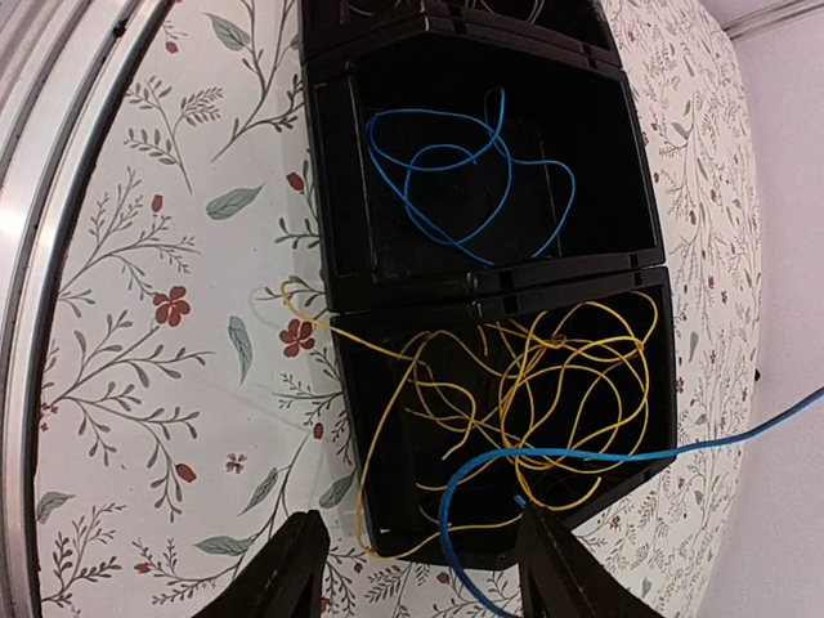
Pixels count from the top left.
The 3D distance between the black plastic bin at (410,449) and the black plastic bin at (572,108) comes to 0.223 meters.
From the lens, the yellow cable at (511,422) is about 0.258 meters away.
